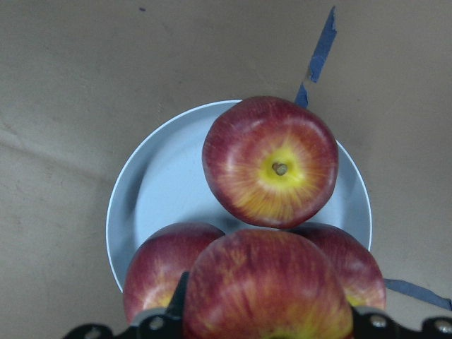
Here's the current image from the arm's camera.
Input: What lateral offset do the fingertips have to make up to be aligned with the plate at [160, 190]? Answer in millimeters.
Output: 61 mm left
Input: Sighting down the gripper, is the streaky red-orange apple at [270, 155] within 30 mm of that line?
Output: no
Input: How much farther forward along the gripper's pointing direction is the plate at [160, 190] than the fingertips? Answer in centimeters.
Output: about 7.8 cm
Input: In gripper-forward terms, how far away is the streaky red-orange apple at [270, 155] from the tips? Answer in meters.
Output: about 0.013 m
